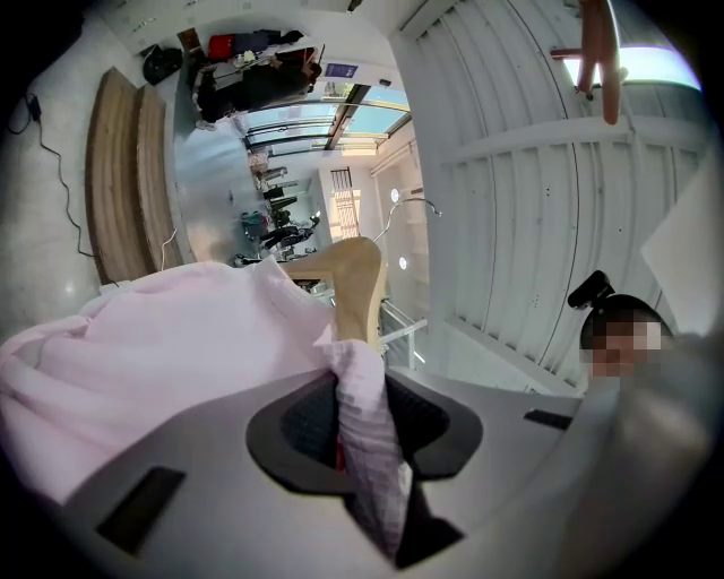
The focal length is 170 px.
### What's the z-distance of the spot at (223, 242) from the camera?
Approximately 1.70m.

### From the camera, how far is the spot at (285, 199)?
Looks like 7.20m.

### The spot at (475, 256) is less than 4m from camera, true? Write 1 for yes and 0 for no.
1

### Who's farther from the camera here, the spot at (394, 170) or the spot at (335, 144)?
It's the spot at (394, 170).

